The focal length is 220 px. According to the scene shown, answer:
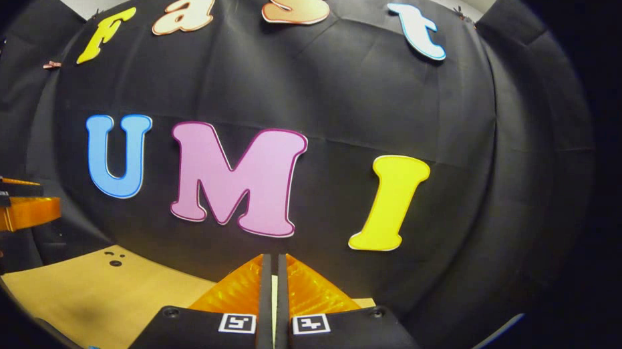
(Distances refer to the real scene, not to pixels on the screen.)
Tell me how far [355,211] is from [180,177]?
1.497 ft

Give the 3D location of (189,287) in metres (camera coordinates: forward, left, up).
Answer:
(0.548, 0.392, -0.452)

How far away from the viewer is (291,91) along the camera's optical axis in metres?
0.464

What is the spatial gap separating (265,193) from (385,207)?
0.988 ft

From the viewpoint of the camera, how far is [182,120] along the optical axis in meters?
0.451

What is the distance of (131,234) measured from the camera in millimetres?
534

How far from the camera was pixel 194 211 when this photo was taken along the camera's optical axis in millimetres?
497

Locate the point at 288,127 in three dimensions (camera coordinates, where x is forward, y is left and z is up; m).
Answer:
(0.470, 0.049, 0.121)

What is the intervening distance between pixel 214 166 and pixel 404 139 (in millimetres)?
471

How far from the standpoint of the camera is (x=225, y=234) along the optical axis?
52.0cm

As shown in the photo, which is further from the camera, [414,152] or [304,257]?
[304,257]

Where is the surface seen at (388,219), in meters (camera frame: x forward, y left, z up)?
(0.522, -0.205, -0.132)

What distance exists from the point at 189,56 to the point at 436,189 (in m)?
0.794

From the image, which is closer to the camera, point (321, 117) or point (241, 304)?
point (241, 304)

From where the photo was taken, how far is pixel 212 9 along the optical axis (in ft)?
1.360

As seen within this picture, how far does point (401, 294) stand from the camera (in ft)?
1.971

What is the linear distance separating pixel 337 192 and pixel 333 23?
51.8cm

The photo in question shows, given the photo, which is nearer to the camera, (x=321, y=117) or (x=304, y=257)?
(x=321, y=117)

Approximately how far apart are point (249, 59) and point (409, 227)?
65.4cm

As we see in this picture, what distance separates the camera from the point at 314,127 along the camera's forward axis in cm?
47.3

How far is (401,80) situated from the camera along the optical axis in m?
0.478
